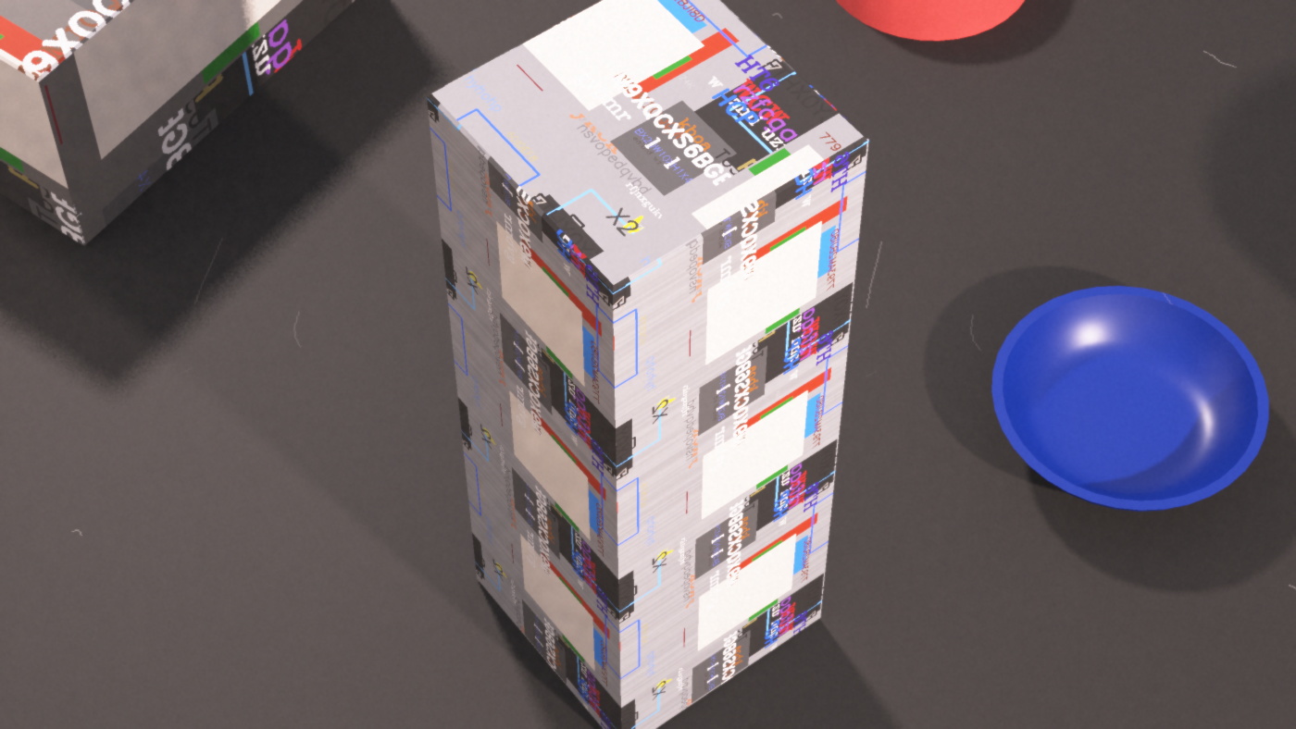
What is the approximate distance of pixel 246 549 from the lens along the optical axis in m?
0.71

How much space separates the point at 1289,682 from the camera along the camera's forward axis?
690 mm

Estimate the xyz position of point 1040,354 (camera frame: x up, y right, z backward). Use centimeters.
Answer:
(0.3, 11.1, -74.1)

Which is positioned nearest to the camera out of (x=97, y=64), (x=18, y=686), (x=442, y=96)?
(x=442, y=96)

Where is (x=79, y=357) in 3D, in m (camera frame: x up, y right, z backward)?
(0.002, -0.164, -0.754)

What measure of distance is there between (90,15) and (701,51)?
0.24 m

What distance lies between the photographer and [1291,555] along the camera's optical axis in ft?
2.34

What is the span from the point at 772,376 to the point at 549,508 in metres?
0.07

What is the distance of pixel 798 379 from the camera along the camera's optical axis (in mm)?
598

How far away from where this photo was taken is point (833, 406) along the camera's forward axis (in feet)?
2.03

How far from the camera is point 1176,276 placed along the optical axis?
0.77 meters

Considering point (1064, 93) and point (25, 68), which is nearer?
point (25, 68)

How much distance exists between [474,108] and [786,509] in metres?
0.15

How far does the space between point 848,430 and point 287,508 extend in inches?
6.25

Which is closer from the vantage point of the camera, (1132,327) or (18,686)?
(18,686)

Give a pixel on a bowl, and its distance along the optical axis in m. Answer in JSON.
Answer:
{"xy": [1130, 398], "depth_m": 0.739}

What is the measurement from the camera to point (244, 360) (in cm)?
75.3

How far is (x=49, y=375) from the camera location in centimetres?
75.0
